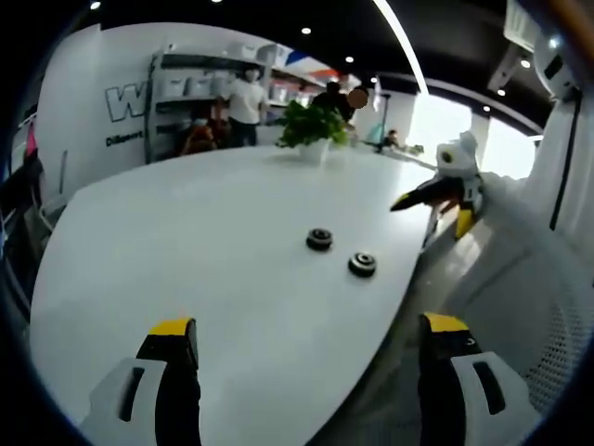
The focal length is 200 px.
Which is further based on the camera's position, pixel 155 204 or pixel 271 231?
pixel 155 204

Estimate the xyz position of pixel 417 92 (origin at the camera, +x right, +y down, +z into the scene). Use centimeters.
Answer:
(289.8, -345.8, 351.6)

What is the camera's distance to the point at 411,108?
149.85 inches

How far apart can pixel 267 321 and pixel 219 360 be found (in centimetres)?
6.9

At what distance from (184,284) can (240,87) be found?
215.2 centimetres

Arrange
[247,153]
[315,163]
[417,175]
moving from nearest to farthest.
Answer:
[315,163] < [247,153] < [417,175]

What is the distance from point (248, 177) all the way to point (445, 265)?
0.609 meters

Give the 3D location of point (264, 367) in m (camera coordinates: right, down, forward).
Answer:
(-0.037, 0.129, 0.147)

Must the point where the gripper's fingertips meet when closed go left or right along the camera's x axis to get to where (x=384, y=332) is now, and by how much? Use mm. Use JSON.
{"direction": "right", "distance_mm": 90}

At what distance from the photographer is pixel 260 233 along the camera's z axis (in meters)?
0.342

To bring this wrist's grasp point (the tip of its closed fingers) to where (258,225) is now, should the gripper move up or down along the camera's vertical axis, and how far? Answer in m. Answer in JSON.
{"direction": "up", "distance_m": 0.064}

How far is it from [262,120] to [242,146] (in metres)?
0.443

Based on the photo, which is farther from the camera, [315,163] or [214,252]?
[315,163]

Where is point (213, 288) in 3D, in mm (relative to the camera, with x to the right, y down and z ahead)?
(-114, 76, 221)

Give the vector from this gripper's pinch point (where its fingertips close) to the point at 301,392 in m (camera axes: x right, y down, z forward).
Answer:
(-0.006, 0.086, 0.014)

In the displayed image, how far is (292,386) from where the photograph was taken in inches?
5.25

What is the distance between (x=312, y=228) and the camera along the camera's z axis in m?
0.380

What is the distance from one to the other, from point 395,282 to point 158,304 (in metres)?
0.328

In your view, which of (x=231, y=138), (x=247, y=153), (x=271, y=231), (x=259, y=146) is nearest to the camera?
(x=271, y=231)

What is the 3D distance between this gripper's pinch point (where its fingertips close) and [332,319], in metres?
0.105

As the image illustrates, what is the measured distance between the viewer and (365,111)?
14.296 feet

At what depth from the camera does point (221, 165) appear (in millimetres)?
745

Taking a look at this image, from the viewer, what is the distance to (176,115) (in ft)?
5.821

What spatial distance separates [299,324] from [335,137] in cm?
83.5

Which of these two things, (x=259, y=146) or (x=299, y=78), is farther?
(x=299, y=78)

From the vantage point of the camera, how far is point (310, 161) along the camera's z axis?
0.928 m

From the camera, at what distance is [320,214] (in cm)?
43.5
